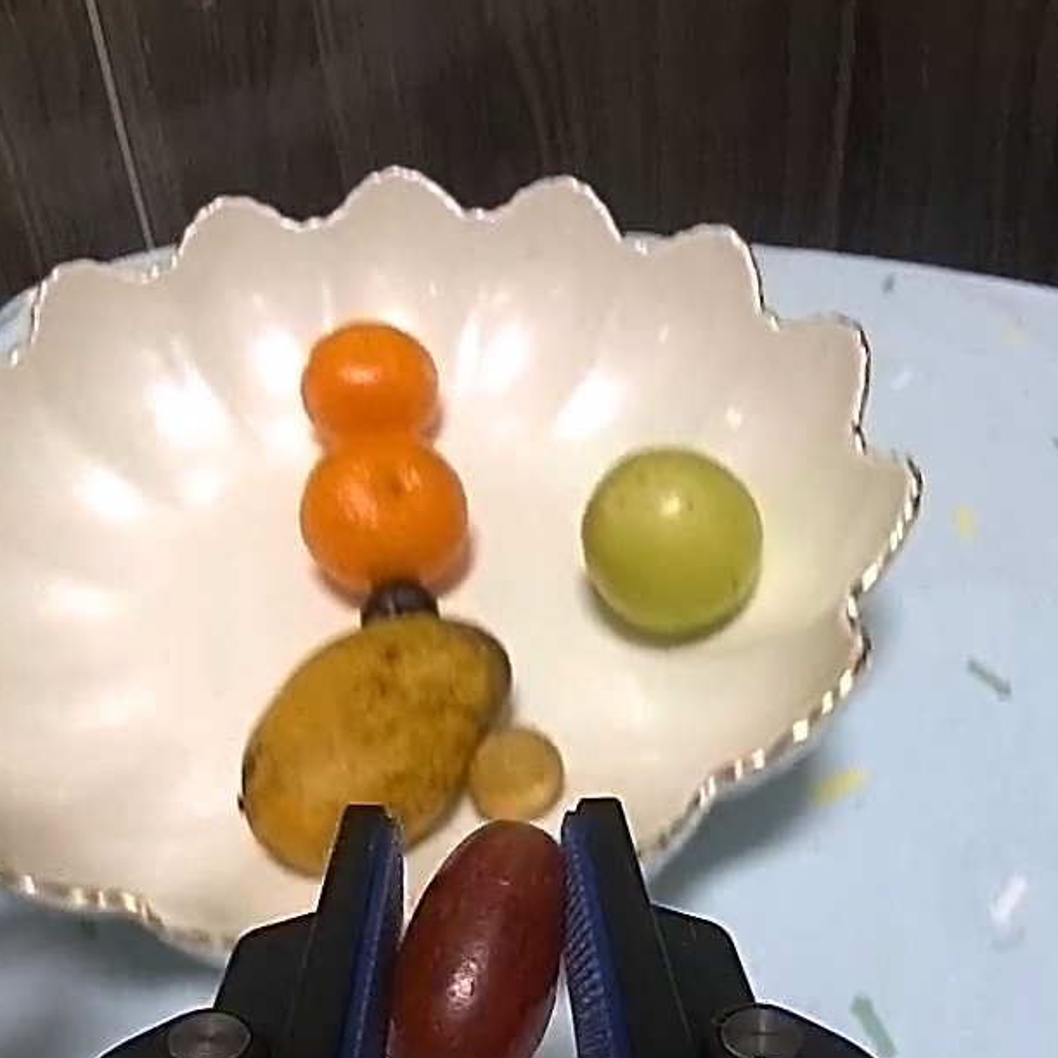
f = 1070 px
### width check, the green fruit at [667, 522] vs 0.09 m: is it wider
No

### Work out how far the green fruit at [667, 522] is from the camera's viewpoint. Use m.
About 0.264 m.

